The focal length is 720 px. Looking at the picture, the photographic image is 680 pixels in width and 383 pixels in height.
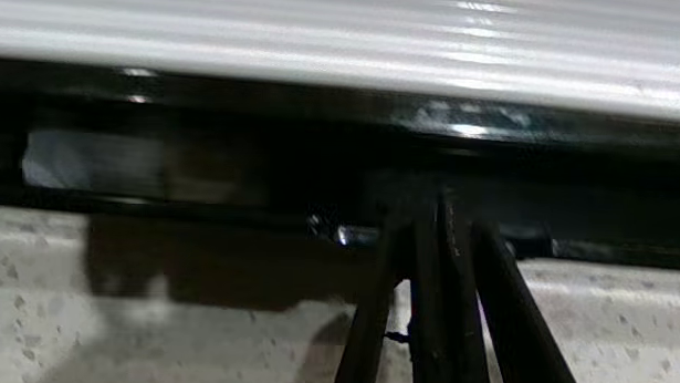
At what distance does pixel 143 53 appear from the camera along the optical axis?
0.14 metres

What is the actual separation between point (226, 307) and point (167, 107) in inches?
2.85

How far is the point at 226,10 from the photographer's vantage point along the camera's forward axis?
0.452 feet

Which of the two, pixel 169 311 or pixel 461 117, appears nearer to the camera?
pixel 461 117

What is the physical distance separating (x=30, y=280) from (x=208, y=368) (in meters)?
0.05

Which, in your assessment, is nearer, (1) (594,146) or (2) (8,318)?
(1) (594,146)

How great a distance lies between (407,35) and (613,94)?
4.0 centimetres

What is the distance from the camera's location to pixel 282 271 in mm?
193

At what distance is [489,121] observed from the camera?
135 millimetres

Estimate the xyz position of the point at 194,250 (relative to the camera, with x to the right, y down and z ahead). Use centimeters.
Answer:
(-3.9, 1.6, 19.4)

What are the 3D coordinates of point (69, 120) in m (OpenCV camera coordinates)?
(-0.056, -0.014, 0.155)

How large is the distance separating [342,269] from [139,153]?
59 mm

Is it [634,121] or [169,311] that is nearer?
[634,121]

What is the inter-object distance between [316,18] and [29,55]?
5.3 centimetres

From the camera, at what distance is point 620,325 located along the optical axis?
0.19 meters

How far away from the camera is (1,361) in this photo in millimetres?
191

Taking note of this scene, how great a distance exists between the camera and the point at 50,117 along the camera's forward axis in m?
0.15

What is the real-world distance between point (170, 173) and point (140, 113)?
0.04 metres

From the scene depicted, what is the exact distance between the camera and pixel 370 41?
137mm

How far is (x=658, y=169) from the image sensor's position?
143mm

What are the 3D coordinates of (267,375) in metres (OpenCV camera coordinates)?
(-0.019, 0.049, 0.189)
